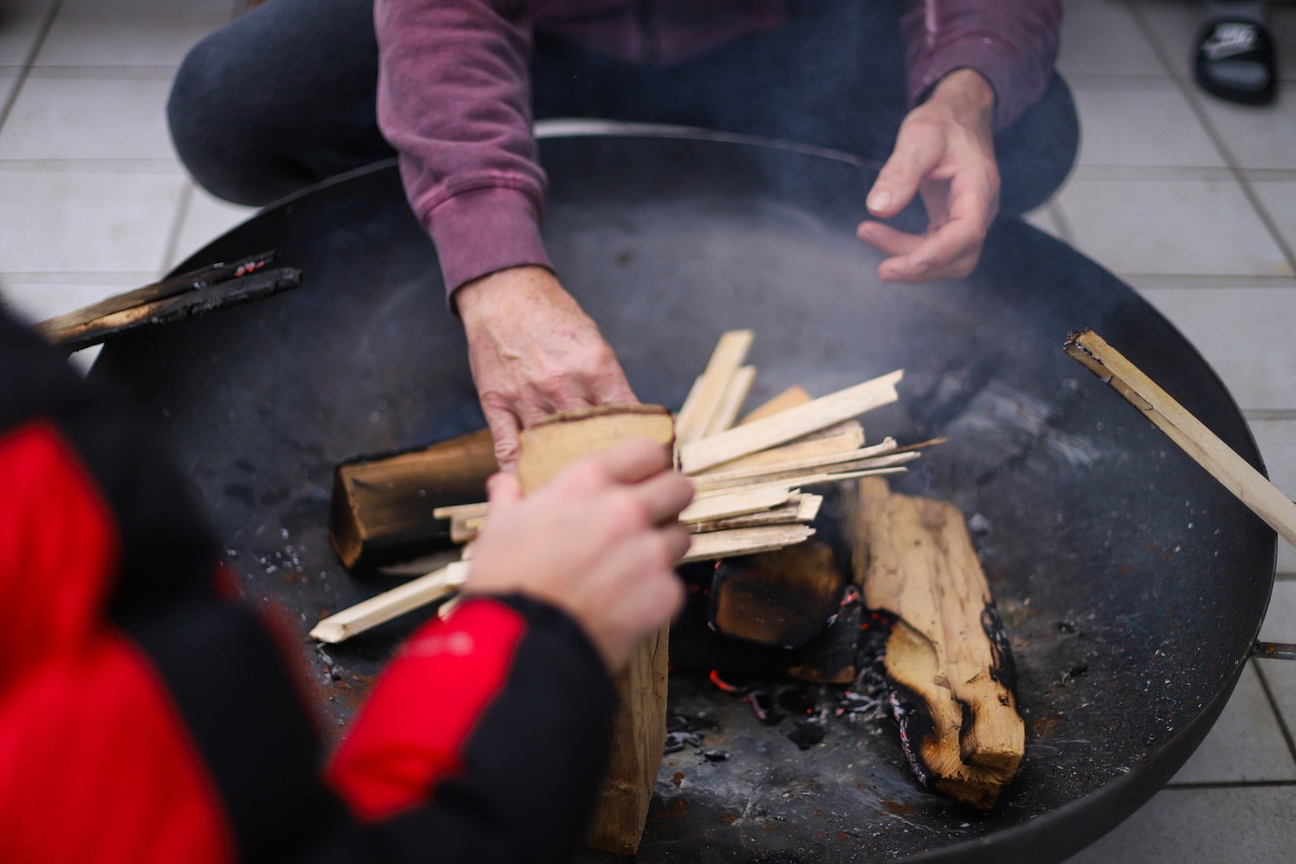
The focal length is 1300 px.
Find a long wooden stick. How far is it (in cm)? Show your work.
Location: (788, 424)
Opposite edges: (679, 461), (902, 375)
Size in the image = √((902 - 679)² + (461 - 375)²) = 239 px
Real size ≈ 14.9 cm
Depth = focal length · real size / size in the image = 1300 · 14.9 / 239 = 81.0 cm
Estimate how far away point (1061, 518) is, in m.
0.839
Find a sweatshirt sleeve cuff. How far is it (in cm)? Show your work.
Location: (989, 69)
Opposite edges: (919, 64), (1042, 92)
Size in the image = √((1042 - 919)² + (92 - 64)²) = 126 px
Real size ≈ 8.7 cm
Depth = focal length · real size / size in the image = 1300 · 8.7 / 126 = 89.8 cm
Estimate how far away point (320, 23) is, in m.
0.993
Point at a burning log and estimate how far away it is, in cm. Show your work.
Location: (940, 642)
Opposite edges: (883, 481), (986, 808)
Size in the image = √((986 - 883)² + (808 - 481)²) = 343 px
Real size ≈ 20.4 cm
Depth = focal length · real size / size in the image = 1300 · 20.4 / 343 = 77.3 cm
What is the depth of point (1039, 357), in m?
0.889
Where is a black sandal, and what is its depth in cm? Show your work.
Location: (1236, 61)
Opposite edges: (1203, 26), (1272, 100)
Size in the image = √((1272 - 1203)² + (100 - 26)²) = 101 px
Real size ≈ 11.6 cm
Depth = focal length · real size / size in the image = 1300 · 11.6 / 101 = 149.3 cm
